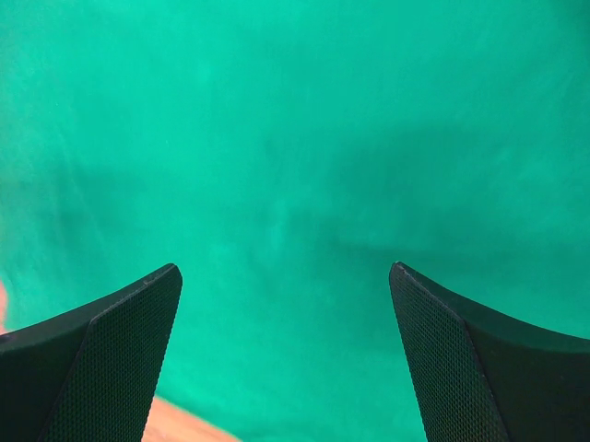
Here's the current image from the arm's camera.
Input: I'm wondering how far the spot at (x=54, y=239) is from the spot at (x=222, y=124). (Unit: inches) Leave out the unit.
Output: 9.0
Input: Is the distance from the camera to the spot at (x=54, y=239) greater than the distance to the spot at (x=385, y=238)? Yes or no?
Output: Yes
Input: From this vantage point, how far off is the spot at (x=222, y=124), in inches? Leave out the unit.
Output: 9.2
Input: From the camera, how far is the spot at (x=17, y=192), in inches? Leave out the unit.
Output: 14.1
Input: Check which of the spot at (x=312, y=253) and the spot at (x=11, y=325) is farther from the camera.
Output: spot at (x=11, y=325)
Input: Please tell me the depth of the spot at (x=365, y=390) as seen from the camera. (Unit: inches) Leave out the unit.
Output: 8.4
